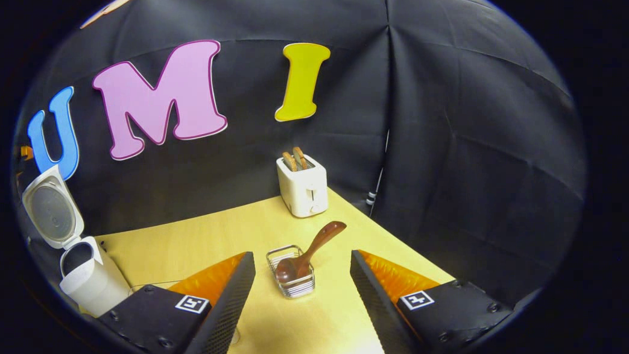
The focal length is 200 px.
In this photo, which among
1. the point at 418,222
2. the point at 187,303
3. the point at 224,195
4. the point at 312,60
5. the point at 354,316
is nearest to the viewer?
the point at 187,303

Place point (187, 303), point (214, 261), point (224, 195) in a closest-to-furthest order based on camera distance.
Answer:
point (187, 303) < point (214, 261) < point (224, 195)

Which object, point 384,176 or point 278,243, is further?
point 384,176

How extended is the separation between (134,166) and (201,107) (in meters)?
0.279

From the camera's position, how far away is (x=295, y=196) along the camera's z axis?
22.89 inches

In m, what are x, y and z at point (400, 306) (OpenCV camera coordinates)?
(0.044, 0.071, 0.068)

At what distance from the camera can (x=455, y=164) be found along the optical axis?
1.779 ft

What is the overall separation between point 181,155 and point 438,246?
100.1 centimetres

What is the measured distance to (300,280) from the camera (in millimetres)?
305

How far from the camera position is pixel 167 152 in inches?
16.60

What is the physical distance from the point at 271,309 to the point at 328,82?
0.746 metres

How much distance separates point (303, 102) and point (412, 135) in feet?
1.342

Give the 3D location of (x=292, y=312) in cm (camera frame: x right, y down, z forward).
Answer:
(-3.6, 31.6, 30.7)

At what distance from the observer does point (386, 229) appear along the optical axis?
824 mm

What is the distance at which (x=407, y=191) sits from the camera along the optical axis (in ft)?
2.343

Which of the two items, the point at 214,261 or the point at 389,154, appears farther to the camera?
the point at 389,154

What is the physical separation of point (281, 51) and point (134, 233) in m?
0.885

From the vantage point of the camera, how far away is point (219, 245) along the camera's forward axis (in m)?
0.495

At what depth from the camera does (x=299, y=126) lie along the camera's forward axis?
659 millimetres

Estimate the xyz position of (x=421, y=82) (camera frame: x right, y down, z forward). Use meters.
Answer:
(0.384, -0.366, 0.528)

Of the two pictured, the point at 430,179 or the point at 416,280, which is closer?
the point at 416,280

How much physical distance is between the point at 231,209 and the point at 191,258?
10.88 inches

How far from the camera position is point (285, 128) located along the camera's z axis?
62.4 centimetres
